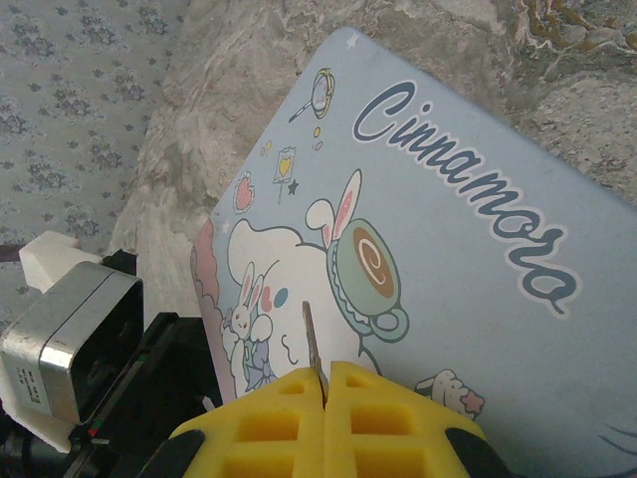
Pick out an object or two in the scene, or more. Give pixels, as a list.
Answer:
- key [311, 340]

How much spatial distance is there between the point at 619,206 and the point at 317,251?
84 mm

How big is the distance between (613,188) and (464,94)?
8.2cm

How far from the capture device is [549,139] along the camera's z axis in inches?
6.02

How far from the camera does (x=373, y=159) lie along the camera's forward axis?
0.122 metres

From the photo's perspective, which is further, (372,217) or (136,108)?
(136,108)

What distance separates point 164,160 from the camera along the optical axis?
1.584 feet

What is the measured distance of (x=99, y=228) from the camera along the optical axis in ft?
2.000

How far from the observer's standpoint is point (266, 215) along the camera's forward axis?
16.1cm

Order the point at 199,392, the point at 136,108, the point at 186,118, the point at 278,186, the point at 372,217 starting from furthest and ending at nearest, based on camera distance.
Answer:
the point at 136,108
the point at 186,118
the point at 199,392
the point at 278,186
the point at 372,217

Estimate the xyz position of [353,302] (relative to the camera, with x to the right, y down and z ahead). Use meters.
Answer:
(0.010, 0.018, 0.113)

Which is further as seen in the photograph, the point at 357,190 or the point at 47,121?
the point at 47,121

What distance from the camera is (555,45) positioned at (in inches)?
6.32

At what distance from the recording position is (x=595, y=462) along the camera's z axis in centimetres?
6.3

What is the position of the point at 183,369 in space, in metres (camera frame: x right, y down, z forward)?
(-0.062, 0.060, 0.176)

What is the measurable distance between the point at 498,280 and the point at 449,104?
0.052 m

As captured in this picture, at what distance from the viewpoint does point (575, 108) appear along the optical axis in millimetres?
149

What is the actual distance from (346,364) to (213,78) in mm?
422
